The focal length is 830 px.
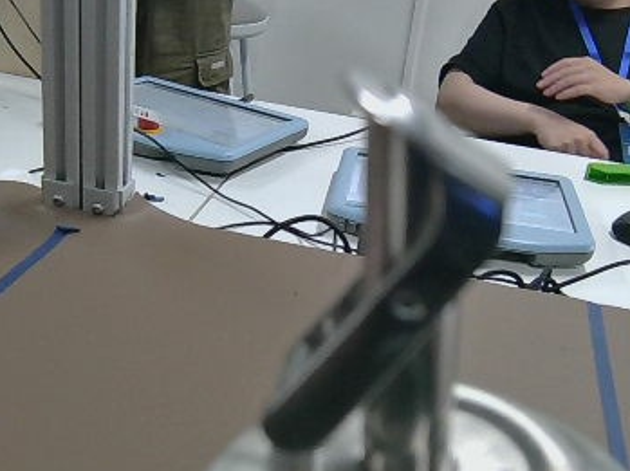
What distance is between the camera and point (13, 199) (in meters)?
0.67

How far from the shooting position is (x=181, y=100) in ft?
3.95

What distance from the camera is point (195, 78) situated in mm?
1684

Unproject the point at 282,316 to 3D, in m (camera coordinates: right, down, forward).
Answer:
(-0.022, 0.055, 0.561)

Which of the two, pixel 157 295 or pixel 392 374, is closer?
pixel 392 374

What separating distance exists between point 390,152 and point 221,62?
1.62 meters

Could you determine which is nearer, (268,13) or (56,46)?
(56,46)

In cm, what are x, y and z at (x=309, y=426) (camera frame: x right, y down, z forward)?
(-0.1, 3.9, 16.8)

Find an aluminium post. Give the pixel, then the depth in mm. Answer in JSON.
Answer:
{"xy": [89, 6], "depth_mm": 586}

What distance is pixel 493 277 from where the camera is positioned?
822mm

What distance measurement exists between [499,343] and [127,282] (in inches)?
10.14

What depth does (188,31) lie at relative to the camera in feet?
5.37

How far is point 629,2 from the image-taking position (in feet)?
5.34

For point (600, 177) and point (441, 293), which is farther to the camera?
point (600, 177)

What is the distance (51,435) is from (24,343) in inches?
3.51

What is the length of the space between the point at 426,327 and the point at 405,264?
0.01 m

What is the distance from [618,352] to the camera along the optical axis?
0.57m

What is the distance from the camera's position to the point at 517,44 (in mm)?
1657
